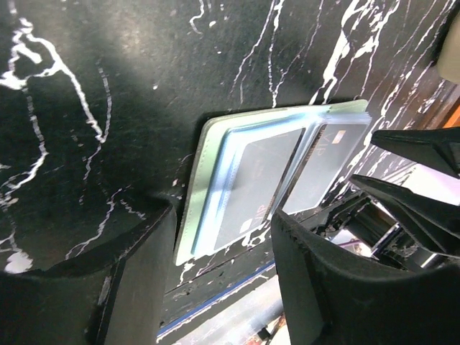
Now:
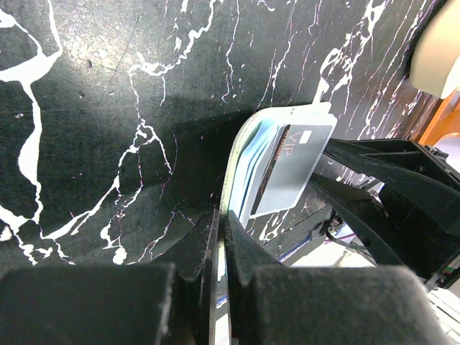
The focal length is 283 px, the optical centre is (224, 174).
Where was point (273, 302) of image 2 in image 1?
on the gripper
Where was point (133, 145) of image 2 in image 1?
[11, 73]
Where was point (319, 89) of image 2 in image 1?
[337, 50]
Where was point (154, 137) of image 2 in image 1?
[59, 67]
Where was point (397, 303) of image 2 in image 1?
on the gripper
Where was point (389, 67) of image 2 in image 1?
[419, 43]
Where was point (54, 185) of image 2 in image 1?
out of view
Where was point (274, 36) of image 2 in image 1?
out of view
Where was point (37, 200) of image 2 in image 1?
out of view
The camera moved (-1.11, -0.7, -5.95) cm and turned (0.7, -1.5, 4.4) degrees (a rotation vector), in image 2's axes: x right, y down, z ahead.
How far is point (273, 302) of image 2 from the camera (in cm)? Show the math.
In image 1: it moves with the camera, so can't triangulate
Estimated depth ~ 3.1 cm
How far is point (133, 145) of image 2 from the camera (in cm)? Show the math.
In image 1: (11, 73)
Lens distortion: small
With the camera's turn undone = (11, 73) rotated by (-0.7, 1.5, -4.4) degrees = (16, 95)
Shift in x = 16 - 133 = -117 px
Pixels from centre = 16 - 224 = -208 px
Depth = (focal length * move right - pixels from centre * move ahead) / shift = (283 * (-1.11) - (-208) * (-5.95)) / (-117) = (-314.13 - 1237.6) / (-117) = -1551.73 / (-117) = 13.3 cm
